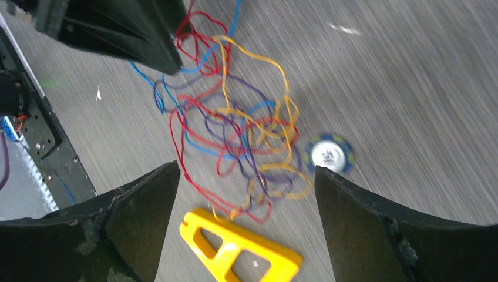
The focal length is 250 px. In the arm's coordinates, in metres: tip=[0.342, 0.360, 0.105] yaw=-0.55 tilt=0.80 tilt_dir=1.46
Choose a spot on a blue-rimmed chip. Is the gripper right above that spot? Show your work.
Blue-rimmed chip: pixel (329, 151)
Going straight down, the gripper lands at: (286, 144)
Gap right in the picture ≈ 0.038 m
Gap up in the picture ≈ -0.003 m
Picture right, in the arm's axes = (cos(yaw), sin(yaw)) = (cos(-0.55), sin(-0.55)) = (0.853, -0.523)
Picture up, in the arm's axes = (-sin(yaw), cos(yaw)) = (0.523, 0.853)
Move = gap right · picture right + gap up · picture up = 0.038 · (0.853, -0.523) + (-0.003) · (0.523, 0.853) = (0.031, -0.022) m
Goal = tip + move = (0.342, 0.360) + (0.031, -0.022) = (0.373, 0.338) m
Distance to move = √(0.031² + (-0.022)²) = 0.038 m
Lined up (within 0.02 m)? 0.038 ≥ 0.02, so no
